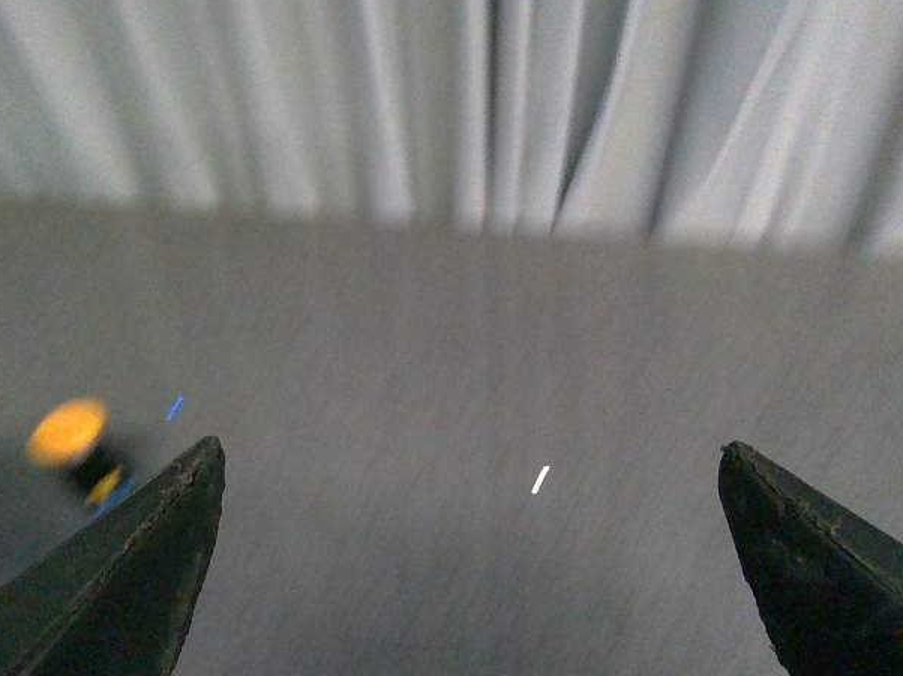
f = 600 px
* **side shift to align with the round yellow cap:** left: 0.205m
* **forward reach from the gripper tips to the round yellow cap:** 0.181m
